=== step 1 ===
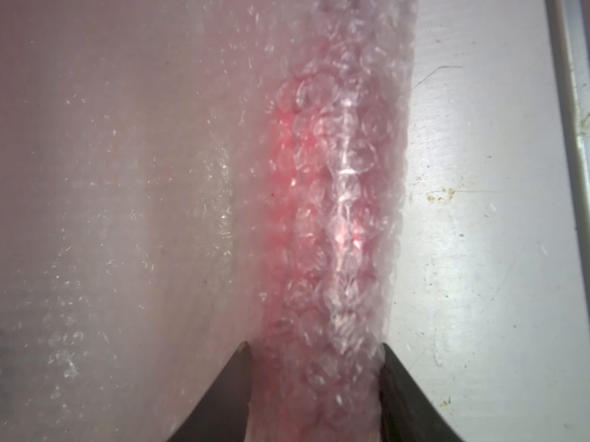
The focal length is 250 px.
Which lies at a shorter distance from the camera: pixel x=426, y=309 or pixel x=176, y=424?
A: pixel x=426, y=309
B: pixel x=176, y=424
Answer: A
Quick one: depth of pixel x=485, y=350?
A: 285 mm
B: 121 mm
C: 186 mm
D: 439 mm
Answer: B
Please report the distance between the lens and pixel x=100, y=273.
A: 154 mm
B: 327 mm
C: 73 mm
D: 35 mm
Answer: A
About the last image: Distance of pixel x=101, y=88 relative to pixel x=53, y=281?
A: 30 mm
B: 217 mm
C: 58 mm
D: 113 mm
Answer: D
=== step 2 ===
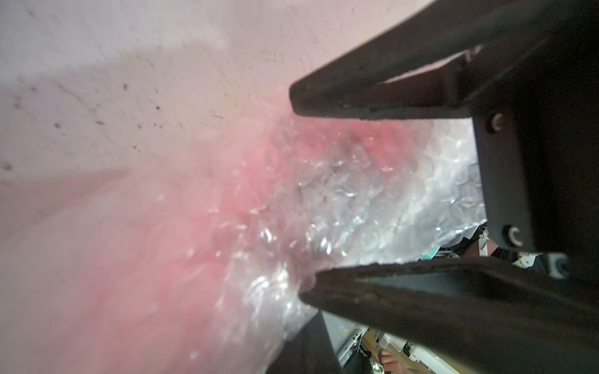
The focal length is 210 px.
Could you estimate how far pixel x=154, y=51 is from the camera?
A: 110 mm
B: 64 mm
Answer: B
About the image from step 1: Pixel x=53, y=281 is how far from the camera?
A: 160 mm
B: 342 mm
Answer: A
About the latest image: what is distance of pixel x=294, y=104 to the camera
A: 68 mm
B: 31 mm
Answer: A
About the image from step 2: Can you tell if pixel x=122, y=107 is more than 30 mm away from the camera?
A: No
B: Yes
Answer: B
